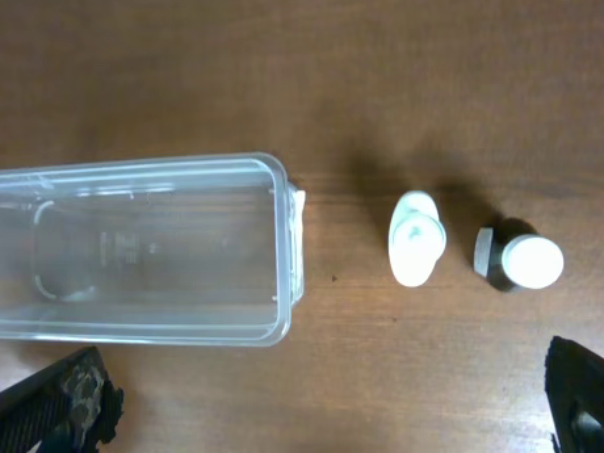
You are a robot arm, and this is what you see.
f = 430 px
Q: Tell me the along-axis distance from the gripper's tips to the container at (130, 251). (Unit: inches)
A: 11.7 inches.
Q: need to line the fingers up with the container at (130, 251), which way, left or right?
A: Left.
